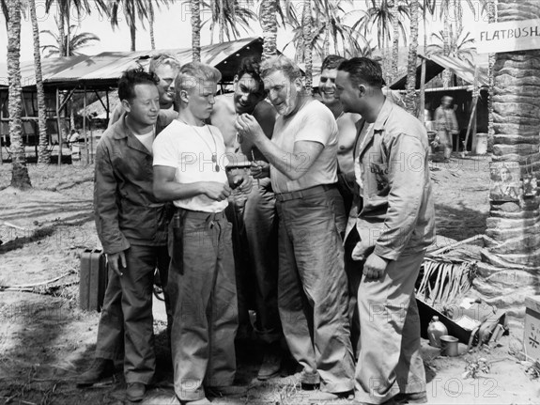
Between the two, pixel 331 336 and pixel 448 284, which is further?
pixel 448 284

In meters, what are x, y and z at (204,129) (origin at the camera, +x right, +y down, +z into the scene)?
(-0.41, -0.45, 3.86)

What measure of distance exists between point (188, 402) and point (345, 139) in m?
2.02

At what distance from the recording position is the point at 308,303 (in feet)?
13.8

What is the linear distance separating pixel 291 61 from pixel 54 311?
353 cm

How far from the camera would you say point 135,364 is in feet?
13.4

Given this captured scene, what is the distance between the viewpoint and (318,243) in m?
3.93

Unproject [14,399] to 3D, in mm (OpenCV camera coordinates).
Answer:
(-1666, 1286, 4067)

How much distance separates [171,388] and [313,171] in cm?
171

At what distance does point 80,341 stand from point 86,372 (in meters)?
0.87

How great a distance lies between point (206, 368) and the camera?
4.00 m

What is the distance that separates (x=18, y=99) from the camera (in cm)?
1418

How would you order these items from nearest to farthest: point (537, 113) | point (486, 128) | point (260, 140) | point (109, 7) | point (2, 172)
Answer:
point (260, 140)
point (537, 113)
point (2, 172)
point (486, 128)
point (109, 7)

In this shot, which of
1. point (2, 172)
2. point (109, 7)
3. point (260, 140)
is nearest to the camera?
point (260, 140)

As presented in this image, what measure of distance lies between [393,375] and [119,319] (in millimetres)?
1882

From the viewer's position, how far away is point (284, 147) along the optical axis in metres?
3.97

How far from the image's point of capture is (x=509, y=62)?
5356 millimetres

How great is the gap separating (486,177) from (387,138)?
1273 cm

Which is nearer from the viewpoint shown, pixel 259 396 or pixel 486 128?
pixel 259 396

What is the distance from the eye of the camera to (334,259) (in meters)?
3.96

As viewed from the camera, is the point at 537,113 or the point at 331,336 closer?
the point at 331,336

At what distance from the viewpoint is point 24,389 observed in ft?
13.9

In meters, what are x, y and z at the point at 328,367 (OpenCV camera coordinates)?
(0.37, 1.06, 4.00)
